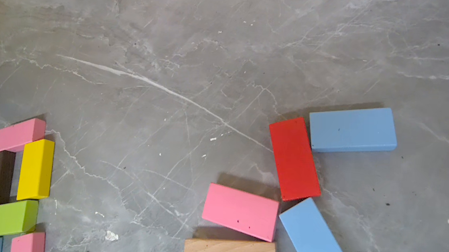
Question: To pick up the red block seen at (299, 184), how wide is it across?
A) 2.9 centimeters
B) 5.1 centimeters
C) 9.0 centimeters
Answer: A) 2.9 centimeters

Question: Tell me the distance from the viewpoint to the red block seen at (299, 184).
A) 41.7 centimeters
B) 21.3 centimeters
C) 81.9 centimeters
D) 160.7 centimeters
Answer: B) 21.3 centimeters

